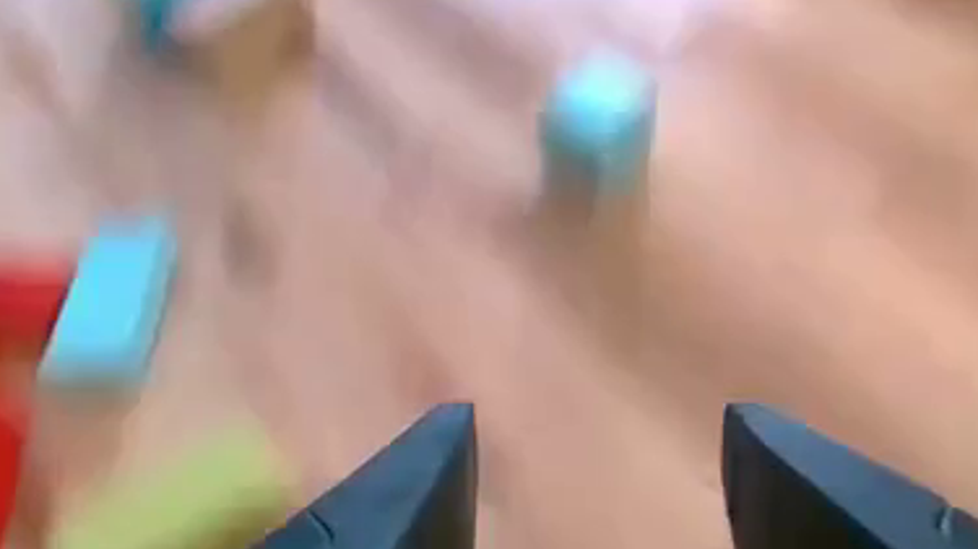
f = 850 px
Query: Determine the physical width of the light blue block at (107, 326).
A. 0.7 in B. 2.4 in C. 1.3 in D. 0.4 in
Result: C
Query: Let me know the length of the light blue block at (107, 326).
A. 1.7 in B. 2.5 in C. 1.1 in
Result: B
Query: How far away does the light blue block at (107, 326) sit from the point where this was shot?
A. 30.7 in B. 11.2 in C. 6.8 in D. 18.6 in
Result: B
